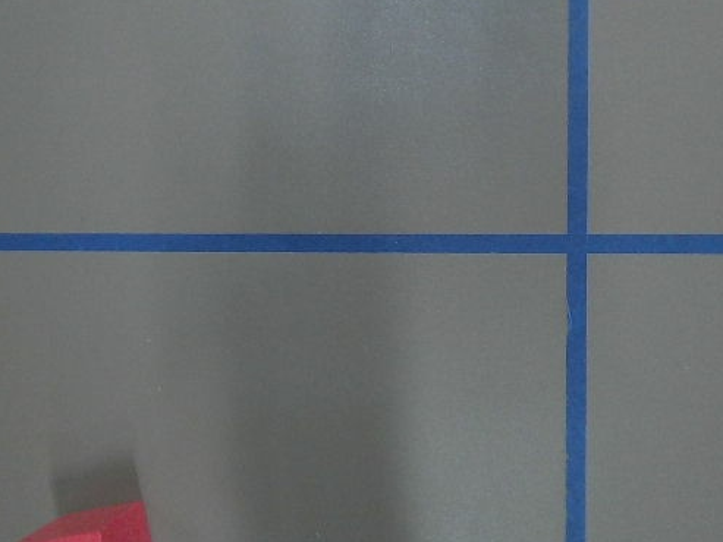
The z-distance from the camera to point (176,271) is 371 millimeters.
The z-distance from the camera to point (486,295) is 357 millimeters.
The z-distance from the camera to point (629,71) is 352 millimeters.
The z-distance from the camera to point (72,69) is 376 millimeters.
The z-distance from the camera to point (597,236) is 353 millimeters.
